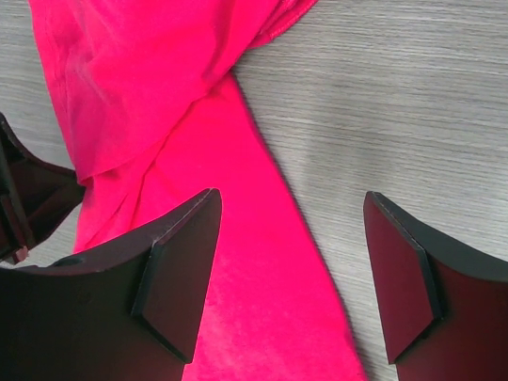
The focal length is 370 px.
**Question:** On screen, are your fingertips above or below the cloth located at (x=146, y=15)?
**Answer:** below

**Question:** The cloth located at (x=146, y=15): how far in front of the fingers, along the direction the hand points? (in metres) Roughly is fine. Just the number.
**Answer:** 0.13

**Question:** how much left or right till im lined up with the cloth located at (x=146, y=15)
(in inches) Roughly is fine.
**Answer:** 4 to the left

